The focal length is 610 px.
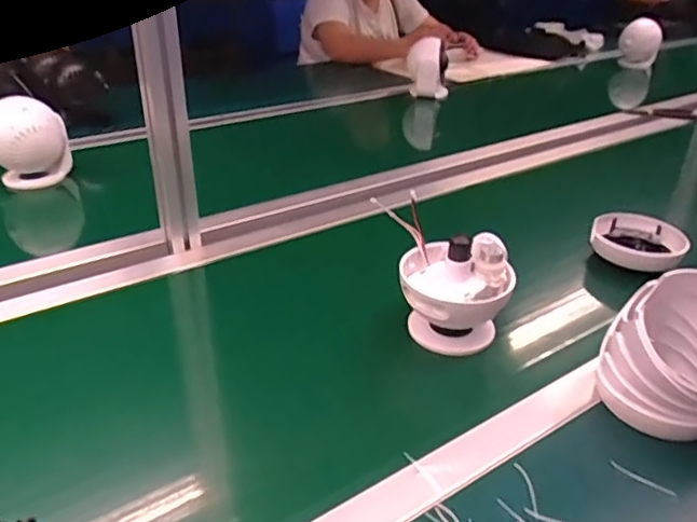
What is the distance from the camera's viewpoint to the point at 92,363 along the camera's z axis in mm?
1043

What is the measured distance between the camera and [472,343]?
0.663 metres

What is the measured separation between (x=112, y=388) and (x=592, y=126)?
56.29 inches

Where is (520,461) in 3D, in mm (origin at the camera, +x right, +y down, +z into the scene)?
(142, 165, 507)

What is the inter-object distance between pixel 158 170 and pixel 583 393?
552mm

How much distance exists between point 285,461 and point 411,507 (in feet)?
1.839

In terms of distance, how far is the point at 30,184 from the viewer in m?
1.026

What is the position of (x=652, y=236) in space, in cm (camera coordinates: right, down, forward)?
(41.5, -3.3, 83.9)

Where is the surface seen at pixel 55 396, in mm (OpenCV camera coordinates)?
(-492, 227, 1031)

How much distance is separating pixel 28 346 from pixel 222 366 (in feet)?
1.040

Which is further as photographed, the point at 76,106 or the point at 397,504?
the point at 76,106

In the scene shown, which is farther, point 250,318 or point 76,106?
point 76,106

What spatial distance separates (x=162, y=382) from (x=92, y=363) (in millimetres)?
120

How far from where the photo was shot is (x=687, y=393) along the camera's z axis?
1.660 ft

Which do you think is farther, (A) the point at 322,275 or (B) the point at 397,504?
(A) the point at 322,275

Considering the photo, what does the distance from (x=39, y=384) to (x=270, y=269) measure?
44.0cm

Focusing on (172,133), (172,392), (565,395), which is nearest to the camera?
(565,395)

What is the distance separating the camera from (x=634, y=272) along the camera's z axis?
0.787 m

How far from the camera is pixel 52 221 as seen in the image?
3.471 ft

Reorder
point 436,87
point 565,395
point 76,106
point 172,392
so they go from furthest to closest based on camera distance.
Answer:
1. point 436,87
2. point 76,106
3. point 172,392
4. point 565,395

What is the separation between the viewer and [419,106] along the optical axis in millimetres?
1546

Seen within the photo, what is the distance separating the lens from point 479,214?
1417mm

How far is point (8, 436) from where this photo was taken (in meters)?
1.006
